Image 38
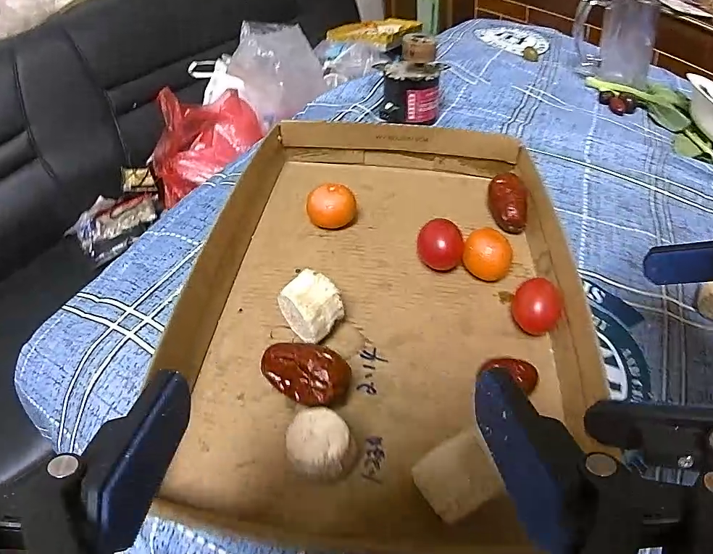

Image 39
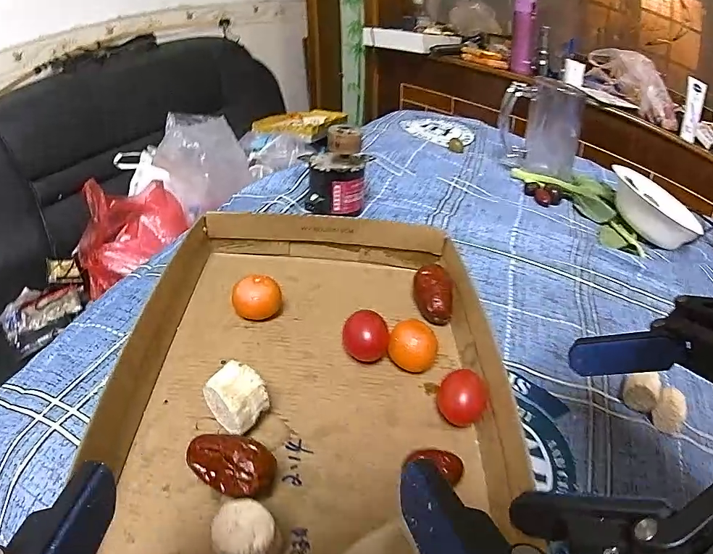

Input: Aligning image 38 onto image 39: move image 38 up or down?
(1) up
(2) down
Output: (2)
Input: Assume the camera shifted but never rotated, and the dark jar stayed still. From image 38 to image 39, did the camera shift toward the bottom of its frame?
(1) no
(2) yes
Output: (1)
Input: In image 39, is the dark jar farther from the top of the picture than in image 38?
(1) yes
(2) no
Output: (1)
